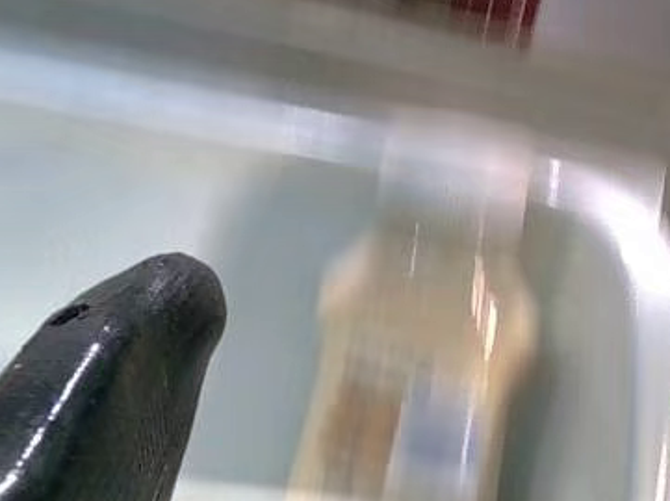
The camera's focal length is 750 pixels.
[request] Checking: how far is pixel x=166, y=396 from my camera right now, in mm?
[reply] 84 mm
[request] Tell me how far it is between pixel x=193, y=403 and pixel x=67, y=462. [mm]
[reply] 33 mm
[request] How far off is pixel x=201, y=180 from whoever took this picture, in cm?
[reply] 19.3 cm
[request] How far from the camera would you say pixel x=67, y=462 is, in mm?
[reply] 65 mm
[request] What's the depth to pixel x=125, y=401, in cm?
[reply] 7.4 cm
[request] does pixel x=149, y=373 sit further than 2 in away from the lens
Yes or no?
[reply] Yes
